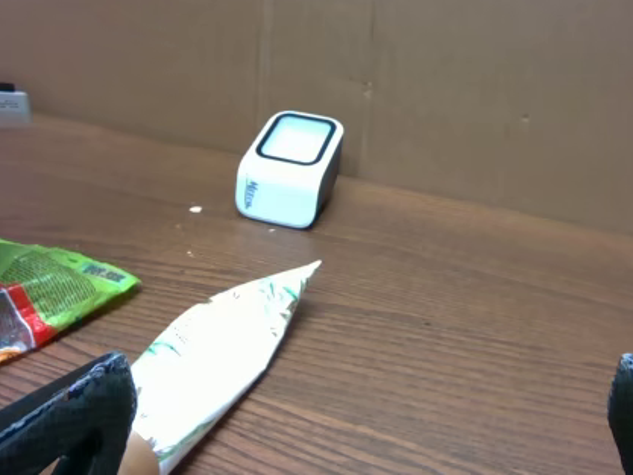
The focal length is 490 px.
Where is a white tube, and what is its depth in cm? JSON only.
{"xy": [196, 369], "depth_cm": 28.6}
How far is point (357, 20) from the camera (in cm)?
59.5
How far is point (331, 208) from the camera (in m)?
0.571
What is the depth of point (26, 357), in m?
0.323
